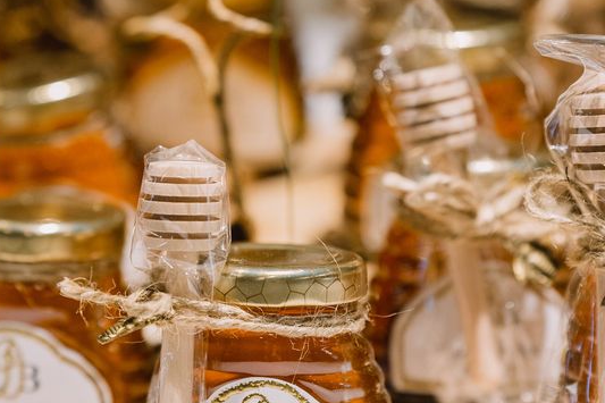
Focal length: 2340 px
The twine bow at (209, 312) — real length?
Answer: Approximately 6.5 centimeters
